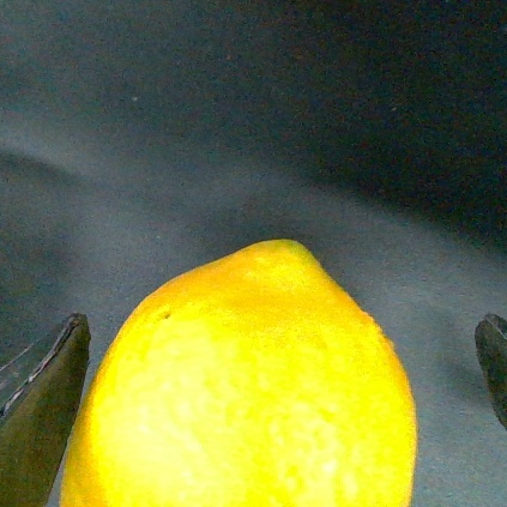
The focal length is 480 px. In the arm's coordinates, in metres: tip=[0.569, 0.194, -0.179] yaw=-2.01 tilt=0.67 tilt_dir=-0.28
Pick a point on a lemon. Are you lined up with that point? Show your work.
Lemon: at (248, 387)
Where the gripper would land if lowered straight down: (277, 331)
Gap right in the image ≈ -0.003 m
Gap up in the image ≈ -0.006 m
Image right, in the arm's axes = (cos(yaw), sin(yaw)) = (cos(-2.01), sin(-2.01)) = (-0.425, -0.905)
Image up, in the arm's axes = (-sin(yaw), cos(yaw)) = (0.905, -0.425)
Move = gap right × image right + gap up × image up = -0.003 × (-0.425, -0.905) + (-0.006) × (0.905, -0.425) = (-0.004, 0.005) m
New position = tip + move = (0.569, 0.194) + (-0.004, 0.005) = (0.565, 0.199) m
Distance to move = √((-0.004)² + 0.005²) = 0.006 m
Lined up (within 0.02 m)? 0.006 < 0.02, so yes
